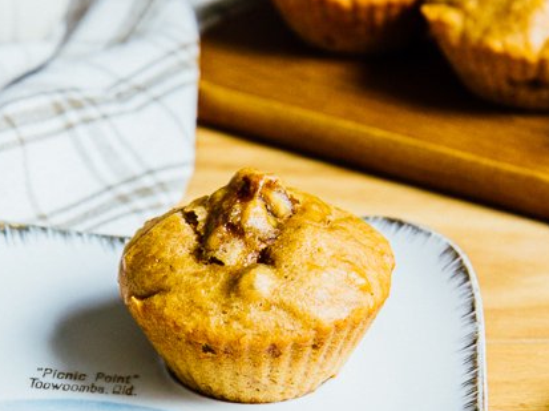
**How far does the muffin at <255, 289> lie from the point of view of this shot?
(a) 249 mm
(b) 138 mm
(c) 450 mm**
c

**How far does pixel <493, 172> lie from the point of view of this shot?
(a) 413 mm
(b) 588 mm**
b

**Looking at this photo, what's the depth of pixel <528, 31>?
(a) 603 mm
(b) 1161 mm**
a

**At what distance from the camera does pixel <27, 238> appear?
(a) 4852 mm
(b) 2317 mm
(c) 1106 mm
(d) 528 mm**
d

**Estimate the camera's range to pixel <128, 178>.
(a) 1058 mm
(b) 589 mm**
b

